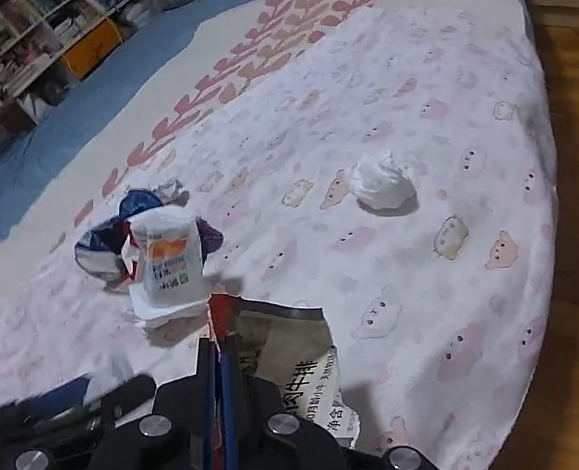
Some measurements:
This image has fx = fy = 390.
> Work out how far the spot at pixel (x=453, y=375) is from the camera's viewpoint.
Approx. 19.4 centimeters.
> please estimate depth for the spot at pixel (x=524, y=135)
Approx. 28.0 centimeters.
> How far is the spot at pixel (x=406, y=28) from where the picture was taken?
Approx. 46.0 centimeters.
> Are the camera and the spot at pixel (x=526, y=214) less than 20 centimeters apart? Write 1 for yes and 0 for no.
0
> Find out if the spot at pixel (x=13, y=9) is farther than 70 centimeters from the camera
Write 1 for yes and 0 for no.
1
